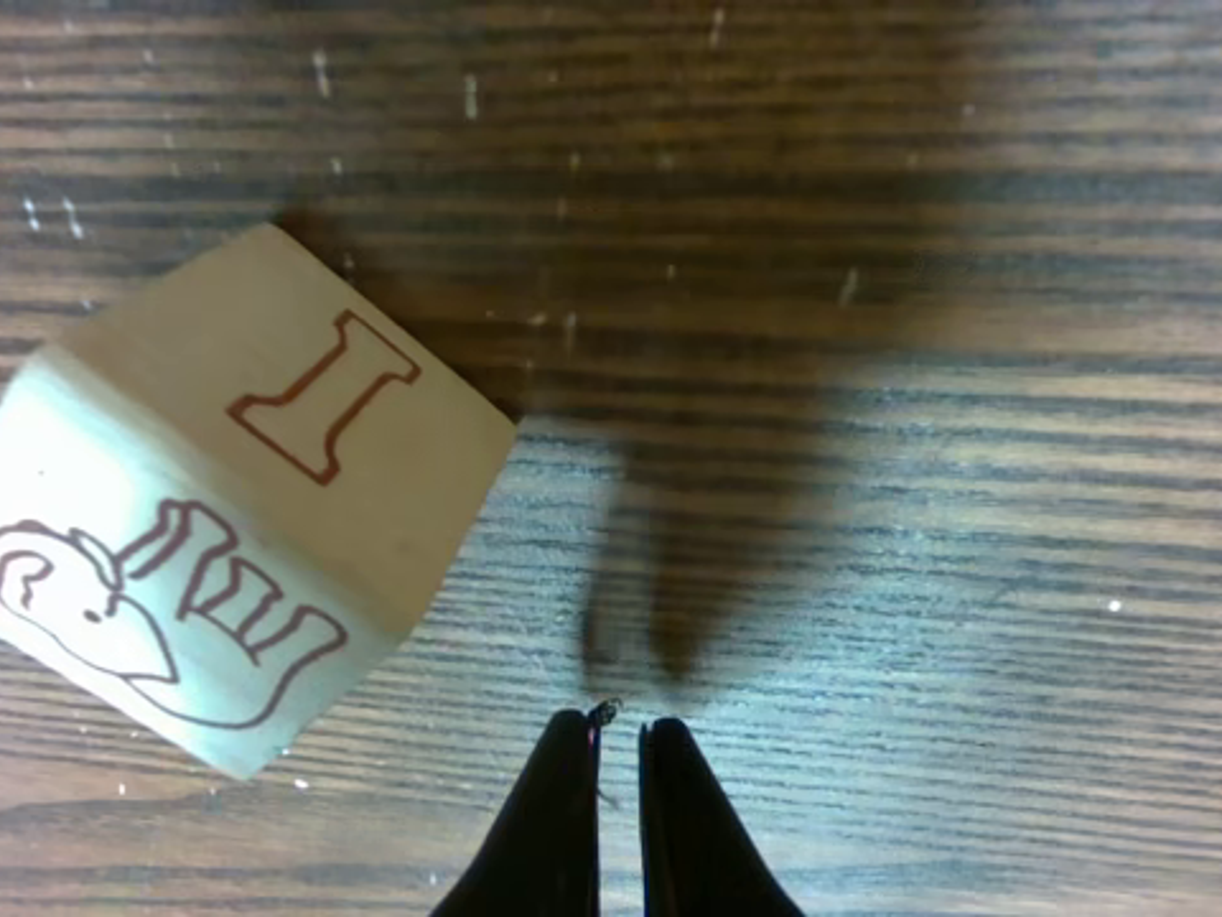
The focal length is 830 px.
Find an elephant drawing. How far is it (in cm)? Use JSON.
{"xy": [166, 612], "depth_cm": 6.0}
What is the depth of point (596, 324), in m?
0.077
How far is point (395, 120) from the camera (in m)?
0.069
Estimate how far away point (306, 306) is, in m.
0.071
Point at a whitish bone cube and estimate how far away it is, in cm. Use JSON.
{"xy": [204, 523], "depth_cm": 5.7}
